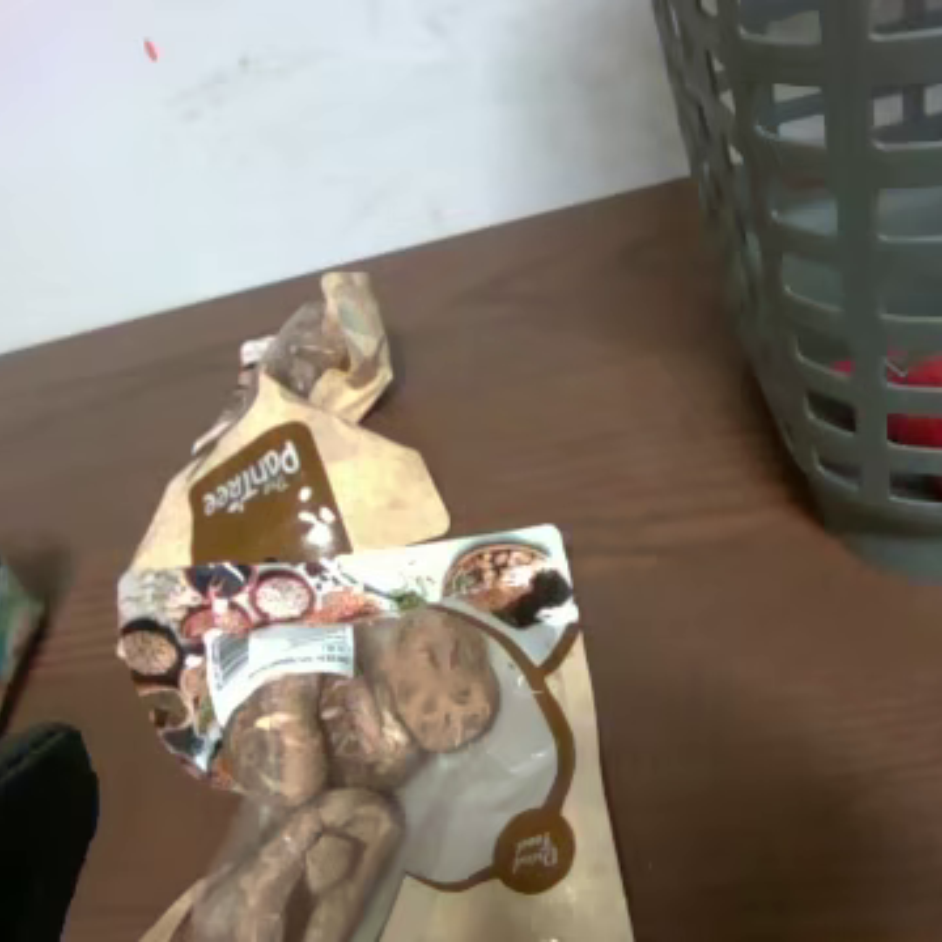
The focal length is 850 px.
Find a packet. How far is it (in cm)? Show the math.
Position in the image: (388, 715)
Edge pixels: (189, 763), (596, 731)
Size in the image = √((596 − 189)² + (763 − 731)²) = 408 px
Actual size ≈ 12.7 cm
Depth = focal length × actual size / size in the image = 850 × 12.7 / 408 = 26.5 cm
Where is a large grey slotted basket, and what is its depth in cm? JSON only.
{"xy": [888, 239], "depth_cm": 19.2}
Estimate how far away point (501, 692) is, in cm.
28.4
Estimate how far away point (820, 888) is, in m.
0.224
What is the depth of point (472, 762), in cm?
26.7
